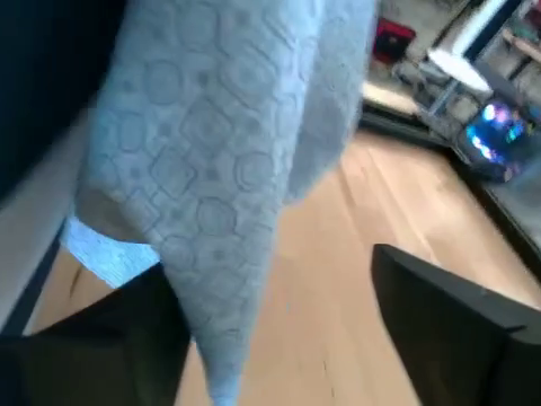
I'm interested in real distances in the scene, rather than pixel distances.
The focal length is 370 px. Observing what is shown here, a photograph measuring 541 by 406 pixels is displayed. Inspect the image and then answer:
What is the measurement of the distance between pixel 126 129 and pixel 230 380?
0.061m

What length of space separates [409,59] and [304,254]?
3909 mm

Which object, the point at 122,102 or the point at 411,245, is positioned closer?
the point at 122,102

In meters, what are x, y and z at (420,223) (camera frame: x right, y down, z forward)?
(0.172, 0.024, 0.431)

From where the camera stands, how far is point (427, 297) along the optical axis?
0.269ft

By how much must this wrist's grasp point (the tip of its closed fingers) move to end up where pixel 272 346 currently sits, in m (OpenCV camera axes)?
(-0.003, 0.077, 0.135)

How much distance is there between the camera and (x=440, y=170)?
1.848 feet

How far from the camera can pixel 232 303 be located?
0.250 feet

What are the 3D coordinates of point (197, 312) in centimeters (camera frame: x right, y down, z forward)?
(-1.5, 2.3, 7.6)

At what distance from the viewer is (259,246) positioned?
7.4 centimetres

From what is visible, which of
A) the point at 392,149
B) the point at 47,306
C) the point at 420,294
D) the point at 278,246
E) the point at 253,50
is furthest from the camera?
the point at 392,149

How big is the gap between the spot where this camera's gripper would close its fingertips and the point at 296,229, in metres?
0.231

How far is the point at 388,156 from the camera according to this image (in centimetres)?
52.6

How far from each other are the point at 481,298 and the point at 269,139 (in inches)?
2.07

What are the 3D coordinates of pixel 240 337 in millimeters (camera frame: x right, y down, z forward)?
(-7, 30, 81)

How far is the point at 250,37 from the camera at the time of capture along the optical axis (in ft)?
0.206

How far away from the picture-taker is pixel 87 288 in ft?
0.727

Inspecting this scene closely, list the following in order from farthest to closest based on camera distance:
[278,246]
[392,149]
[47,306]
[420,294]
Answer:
1. [392,149]
2. [278,246]
3. [47,306]
4. [420,294]

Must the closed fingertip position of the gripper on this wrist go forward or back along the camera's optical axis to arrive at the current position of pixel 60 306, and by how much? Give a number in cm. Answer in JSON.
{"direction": "forward", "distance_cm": 9.8}

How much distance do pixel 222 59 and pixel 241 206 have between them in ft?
0.087

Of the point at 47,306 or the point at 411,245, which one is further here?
the point at 411,245

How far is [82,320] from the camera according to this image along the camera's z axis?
61mm

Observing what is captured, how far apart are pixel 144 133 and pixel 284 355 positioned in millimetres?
213

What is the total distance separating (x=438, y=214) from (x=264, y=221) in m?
0.443

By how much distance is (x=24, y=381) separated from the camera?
37 millimetres

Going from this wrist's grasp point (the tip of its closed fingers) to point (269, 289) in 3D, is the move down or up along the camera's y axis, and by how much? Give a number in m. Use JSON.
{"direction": "down", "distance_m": 0.046}

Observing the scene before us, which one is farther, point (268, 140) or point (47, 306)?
point (47, 306)
